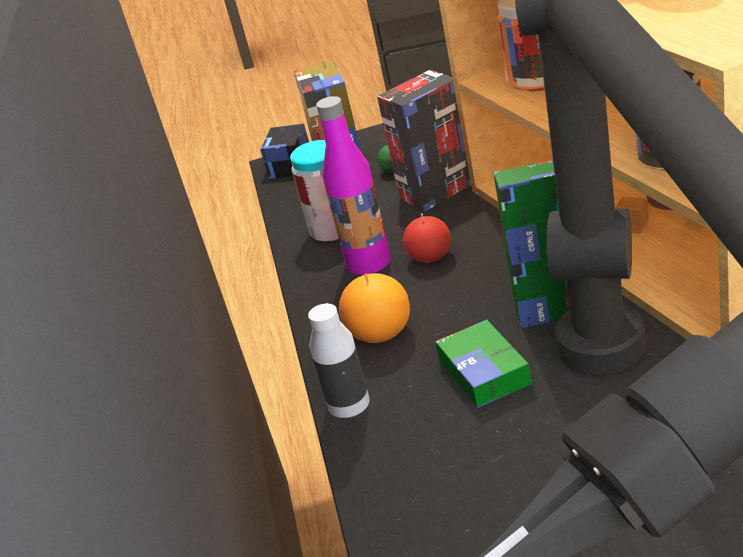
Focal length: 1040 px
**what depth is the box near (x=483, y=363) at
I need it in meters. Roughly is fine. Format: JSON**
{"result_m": 1.1}

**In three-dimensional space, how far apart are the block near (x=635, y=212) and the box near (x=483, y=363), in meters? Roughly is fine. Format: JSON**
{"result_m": 0.3}

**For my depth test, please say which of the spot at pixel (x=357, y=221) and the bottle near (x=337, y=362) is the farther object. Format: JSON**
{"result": "spot at pixel (x=357, y=221)"}

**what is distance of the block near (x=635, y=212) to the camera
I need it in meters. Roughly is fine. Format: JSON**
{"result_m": 1.3}

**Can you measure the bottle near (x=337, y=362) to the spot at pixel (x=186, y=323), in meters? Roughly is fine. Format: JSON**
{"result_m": 0.2}

